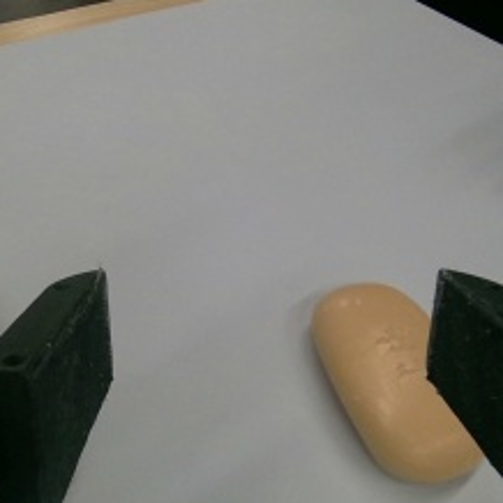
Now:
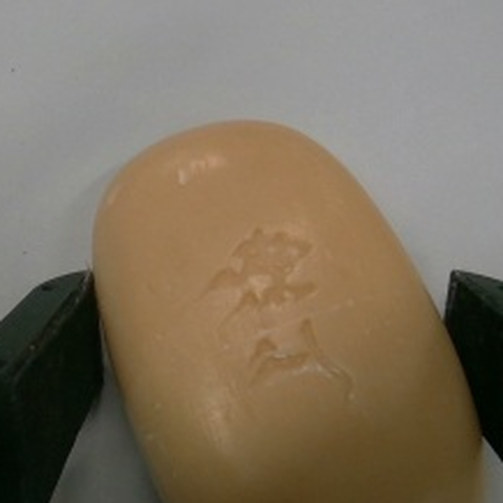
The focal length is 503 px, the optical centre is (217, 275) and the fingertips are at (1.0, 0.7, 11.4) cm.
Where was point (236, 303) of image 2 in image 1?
[387, 350]
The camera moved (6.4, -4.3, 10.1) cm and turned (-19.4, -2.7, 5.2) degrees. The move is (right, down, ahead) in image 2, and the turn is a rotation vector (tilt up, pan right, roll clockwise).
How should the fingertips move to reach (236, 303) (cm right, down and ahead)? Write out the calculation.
Match in image 1: (387, 350)
Lens distortion: small
Corrected for the turn = (387, 350) rotated by (19.4, 2.7, -5.2) degrees = (415, 160)
Parallax in x = 415 - 236 = 179 px
Pixels from centre = 415 - 217 = 198 px
Depth = (focal length × move right - pixels from centre × move ahead) / parallax = (503 × 6.4 - 198 × 10.1) / 179 = (3219.2 - 1999.8) / 179 = 1219.4 / 179 = 6.8 cm
Right of the camera = (x - centre x) × depth / focal length = (236 - 217) × 6.8 / 503 = 0.3 cm
Down from the camera = (y - centre y) × depth / focal length = (303 - 275) × 6.8 / 503 = 0.4 cm
Offset = (right, down, depth) - fingertips = (0.3, 0.4, 6.8) - (1.0, 0.7, 11.4) = (-0.7, -0.3, -4.6) cm
Between the fingers? maybe
